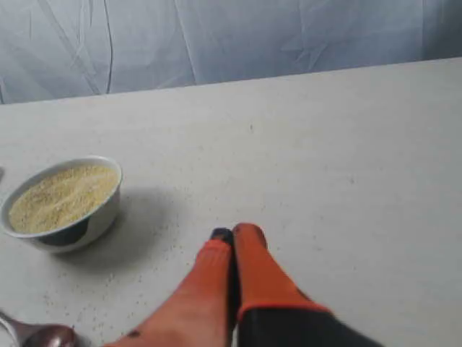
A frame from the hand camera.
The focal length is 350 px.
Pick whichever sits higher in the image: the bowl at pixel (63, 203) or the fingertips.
the bowl at pixel (63, 203)
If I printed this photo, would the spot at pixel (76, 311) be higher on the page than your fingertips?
no
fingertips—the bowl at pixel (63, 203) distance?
31.8 cm
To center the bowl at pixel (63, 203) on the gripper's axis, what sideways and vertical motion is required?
17.6 cm to the left and 10.6 cm down
